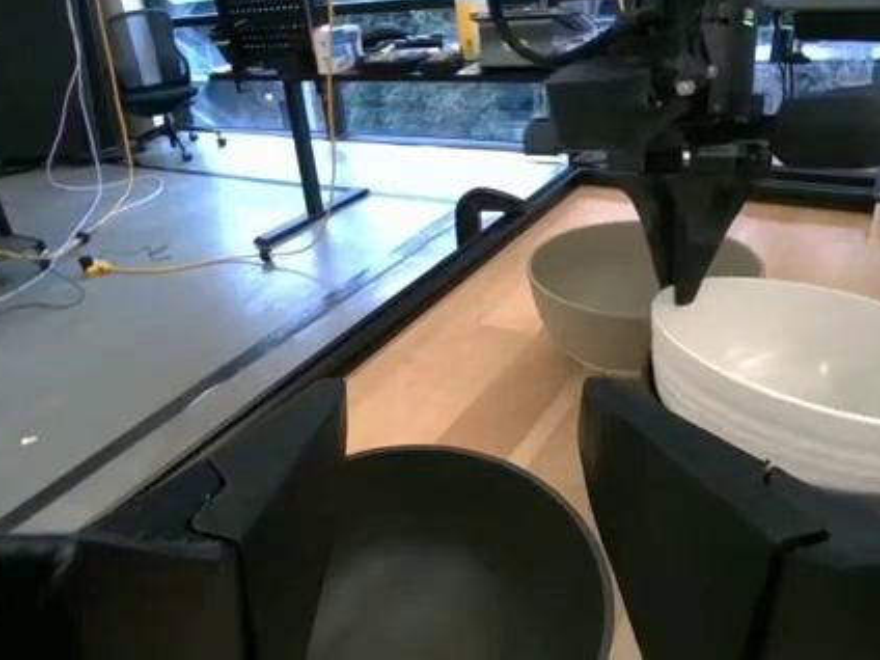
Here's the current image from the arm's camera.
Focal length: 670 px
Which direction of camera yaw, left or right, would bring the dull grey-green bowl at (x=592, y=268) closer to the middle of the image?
right
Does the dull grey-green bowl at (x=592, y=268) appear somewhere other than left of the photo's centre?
yes
